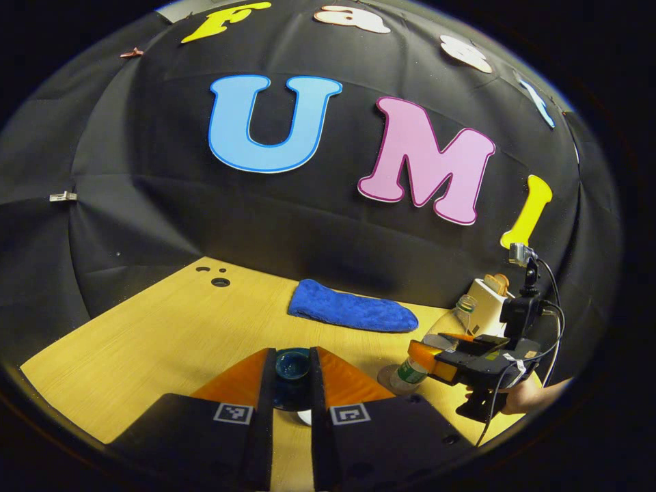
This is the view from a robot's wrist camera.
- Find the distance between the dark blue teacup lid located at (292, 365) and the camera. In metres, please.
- 0.119 metres
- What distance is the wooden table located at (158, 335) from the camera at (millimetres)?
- 293 millimetres
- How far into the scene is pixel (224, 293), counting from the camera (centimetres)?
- 52.2 centimetres
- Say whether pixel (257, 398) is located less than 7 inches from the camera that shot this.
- yes
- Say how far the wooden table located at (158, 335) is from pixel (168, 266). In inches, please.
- 16.6 inches
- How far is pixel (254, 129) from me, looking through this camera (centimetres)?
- 43.5 centimetres
